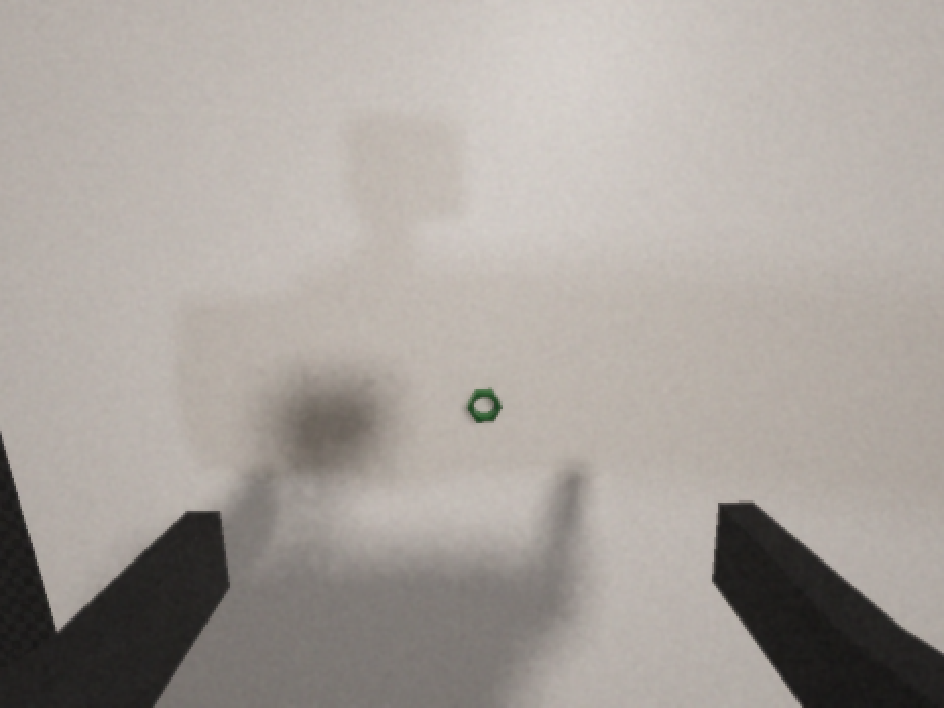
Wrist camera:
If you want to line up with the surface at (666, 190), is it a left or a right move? right
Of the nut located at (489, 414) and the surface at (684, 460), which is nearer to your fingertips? the nut located at (489, 414)
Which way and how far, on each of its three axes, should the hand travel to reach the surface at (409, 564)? left by 19 mm, then down by 55 mm, then forward by 66 mm
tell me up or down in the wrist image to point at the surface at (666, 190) up
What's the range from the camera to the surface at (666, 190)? about 142 mm
